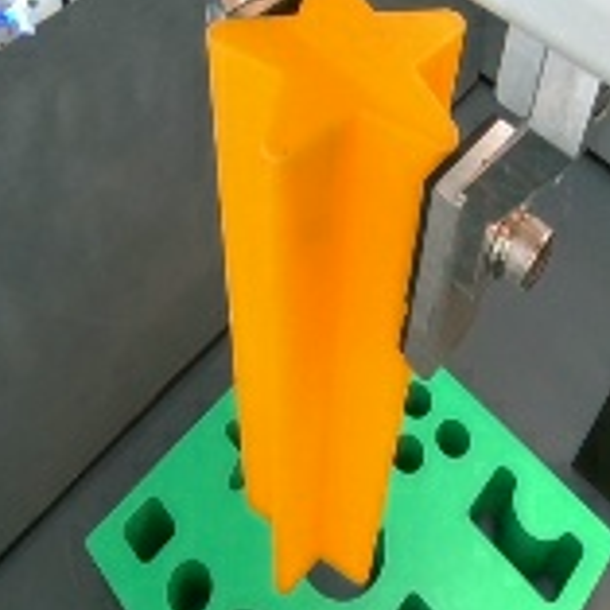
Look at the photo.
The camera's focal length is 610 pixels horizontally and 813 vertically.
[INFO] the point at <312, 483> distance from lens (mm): 183
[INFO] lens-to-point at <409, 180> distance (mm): 115
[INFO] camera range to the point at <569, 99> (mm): 96
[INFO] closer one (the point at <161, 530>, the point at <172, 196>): point at <161, 530>
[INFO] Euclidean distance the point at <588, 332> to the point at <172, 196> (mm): 338
